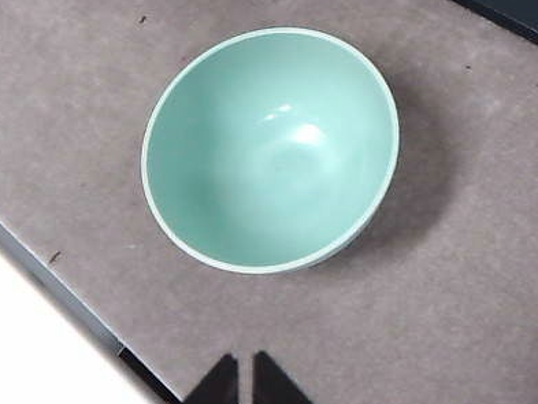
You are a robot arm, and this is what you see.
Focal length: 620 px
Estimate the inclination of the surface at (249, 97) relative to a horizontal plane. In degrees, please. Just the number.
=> 58
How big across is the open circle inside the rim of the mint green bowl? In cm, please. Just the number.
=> 11.4
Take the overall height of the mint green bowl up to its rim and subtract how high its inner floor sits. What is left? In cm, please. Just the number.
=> 4.7
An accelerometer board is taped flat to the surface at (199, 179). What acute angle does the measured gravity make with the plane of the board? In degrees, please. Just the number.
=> 33
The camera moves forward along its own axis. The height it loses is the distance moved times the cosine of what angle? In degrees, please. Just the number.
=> 23
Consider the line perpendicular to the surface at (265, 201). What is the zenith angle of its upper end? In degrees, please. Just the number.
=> 7
